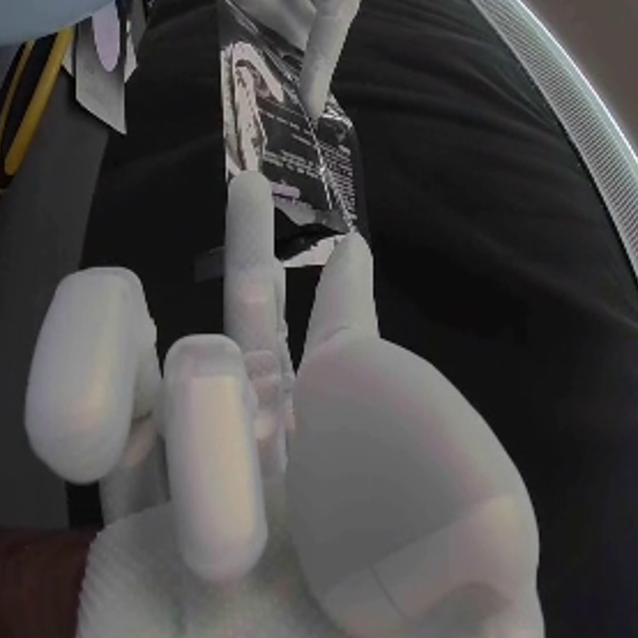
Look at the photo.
Input: Estimate the distance from the camera to the spot at 190,316. (Unit: centimeters) Return JSON.
Output: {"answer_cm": 58.6}
Input: Could you work out the distance between the spot at 397,268 and the spot at 190,316 in centimeters? Return JSON.
Output: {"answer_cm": 46.3}
Input: If you stretched a string from the spot at 521,376 straight to the spot at 427,70, how long would it be in centimeters? Return JSON.
Output: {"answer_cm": 94.7}
Input: Is the spot at 427,70 less than 200 cm out from the lens? Return JSON.
Output: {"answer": true}
Input: Given the spot at 565,291 and the spot at 146,210, return the one closer to the camera. Return JSON.
Output: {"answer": "spot at 146,210"}
Input: How far do you reckon the spot at 146,210 is from the spot at 565,291 in centimeters? Return JSON.
Output: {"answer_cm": 119.4}
Input: From this vantage point, how far off is the spot at 397,268 in centimeters? Return JSON.
Output: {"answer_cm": 70.8}
Input: How far away from the viewer does the spot at 521,376 sit in centimeters? Return JSON.
Output: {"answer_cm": 68.0}
